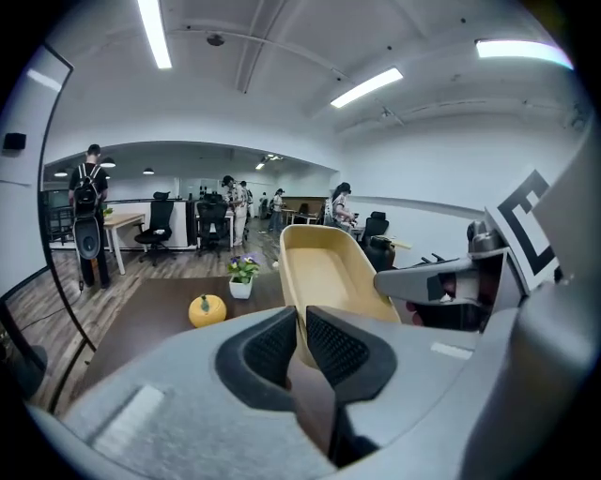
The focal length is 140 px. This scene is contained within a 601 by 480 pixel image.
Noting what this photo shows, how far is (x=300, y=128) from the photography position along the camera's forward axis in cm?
273.8

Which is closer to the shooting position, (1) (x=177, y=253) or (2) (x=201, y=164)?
(1) (x=177, y=253)

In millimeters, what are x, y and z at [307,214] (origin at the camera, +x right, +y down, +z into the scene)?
(293, -872, 4882)

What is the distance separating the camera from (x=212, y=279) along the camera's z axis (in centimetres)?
50.6

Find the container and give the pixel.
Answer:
[323,273]

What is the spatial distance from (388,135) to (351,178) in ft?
4.355

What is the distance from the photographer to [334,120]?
2.794 m

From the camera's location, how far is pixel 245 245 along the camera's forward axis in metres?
3.197

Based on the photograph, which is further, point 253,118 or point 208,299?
point 253,118

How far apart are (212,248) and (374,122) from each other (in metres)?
4.384

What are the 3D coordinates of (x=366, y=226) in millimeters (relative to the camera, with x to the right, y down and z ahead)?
(1488, -281, 2939)

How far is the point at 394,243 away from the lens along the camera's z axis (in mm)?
1776

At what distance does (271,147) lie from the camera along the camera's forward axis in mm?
2610

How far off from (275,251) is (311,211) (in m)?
2.725

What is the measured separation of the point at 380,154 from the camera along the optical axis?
2.531 metres

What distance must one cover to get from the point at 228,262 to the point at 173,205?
1418mm

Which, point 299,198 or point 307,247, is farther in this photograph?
point 299,198

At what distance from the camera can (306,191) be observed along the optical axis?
5.326 metres
